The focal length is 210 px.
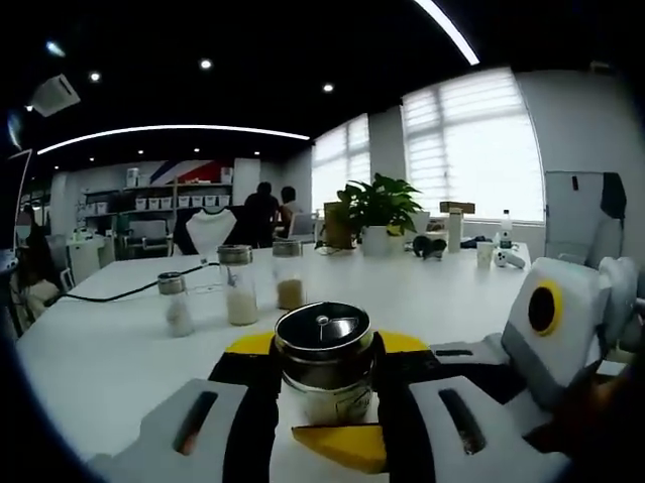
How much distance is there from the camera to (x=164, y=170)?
12.607 feet

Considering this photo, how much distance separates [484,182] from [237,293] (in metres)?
2.344

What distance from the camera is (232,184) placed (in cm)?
455.5

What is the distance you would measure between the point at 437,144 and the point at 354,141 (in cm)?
152.5

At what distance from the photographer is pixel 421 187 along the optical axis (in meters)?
2.334

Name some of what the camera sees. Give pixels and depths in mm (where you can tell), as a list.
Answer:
- potted plant [381, 214]: 876 mm
- cup [486, 253]: 575 mm
- long white table [90, 353]
- seasoning bottle [324, 365]: 79 mm
- black cable [121, 295]

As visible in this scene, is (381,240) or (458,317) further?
(381,240)

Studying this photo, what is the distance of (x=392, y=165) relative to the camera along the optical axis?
2634mm

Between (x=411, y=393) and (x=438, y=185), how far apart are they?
2.561 metres

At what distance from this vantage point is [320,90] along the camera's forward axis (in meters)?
2.695

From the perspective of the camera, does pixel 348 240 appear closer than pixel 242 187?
Yes

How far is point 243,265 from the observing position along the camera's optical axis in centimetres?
29.6

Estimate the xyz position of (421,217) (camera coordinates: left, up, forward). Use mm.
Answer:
(-672, 165, 1330)

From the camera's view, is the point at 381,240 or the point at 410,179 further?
the point at 410,179

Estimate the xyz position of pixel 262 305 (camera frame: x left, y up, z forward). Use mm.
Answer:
(116, -123, 389)

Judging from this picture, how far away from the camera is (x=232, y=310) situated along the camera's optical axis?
0.962 ft

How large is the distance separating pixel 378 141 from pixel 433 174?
1046 millimetres

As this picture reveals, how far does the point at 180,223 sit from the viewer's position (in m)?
1.036
